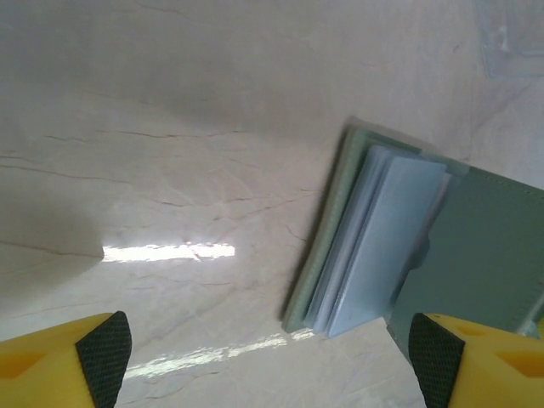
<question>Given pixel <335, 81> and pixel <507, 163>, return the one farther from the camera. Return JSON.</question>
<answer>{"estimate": "pixel <507, 163>"}</answer>
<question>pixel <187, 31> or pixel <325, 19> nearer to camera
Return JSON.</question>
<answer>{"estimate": "pixel <187, 31>"}</answer>
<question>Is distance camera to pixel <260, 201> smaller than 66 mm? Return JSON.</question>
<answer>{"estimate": false}</answer>
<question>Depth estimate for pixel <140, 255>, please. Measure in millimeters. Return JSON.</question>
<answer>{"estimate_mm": 114}</answer>
